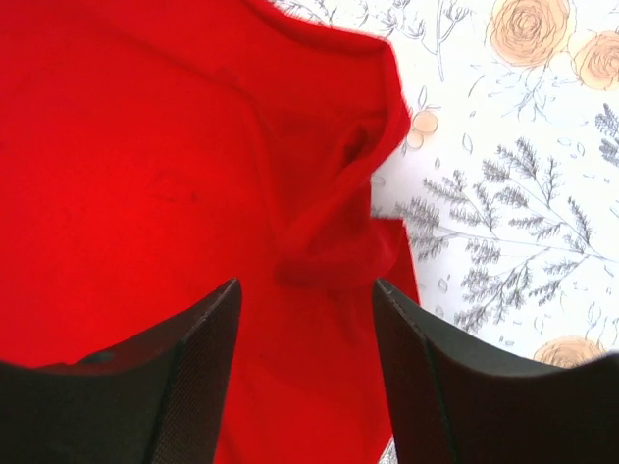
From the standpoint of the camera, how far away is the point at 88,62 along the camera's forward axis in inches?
8.32

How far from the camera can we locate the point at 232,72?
20.3 centimetres

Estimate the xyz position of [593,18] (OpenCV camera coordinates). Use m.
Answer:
(0.134, -0.101, 0.182)

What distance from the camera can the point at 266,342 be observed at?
0.743ft

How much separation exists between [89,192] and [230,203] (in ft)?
0.278

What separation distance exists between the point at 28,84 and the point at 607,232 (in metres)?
0.324

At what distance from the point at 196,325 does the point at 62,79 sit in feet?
0.641

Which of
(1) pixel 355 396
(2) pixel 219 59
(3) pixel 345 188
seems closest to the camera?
(3) pixel 345 188

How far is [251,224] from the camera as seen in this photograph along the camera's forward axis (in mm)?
216

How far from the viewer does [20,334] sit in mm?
246

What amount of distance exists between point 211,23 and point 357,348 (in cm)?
19.4

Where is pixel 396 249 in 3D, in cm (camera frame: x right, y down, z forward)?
(4.5, 0.9, 20.1)

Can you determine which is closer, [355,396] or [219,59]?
[219,59]

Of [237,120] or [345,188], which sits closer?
[345,188]

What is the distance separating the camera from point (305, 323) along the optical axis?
0.222m

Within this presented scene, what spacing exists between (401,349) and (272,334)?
5.24 inches

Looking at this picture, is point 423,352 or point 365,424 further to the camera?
point 365,424

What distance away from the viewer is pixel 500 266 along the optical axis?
8.10 inches

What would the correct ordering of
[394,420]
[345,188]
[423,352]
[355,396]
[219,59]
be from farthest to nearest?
[355,396], [219,59], [345,188], [394,420], [423,352]

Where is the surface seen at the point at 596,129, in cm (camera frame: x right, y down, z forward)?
(14.2, -5.0, 18.9)

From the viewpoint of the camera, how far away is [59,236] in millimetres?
230

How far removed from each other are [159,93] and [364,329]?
173mm

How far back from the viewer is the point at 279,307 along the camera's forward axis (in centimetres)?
22.2
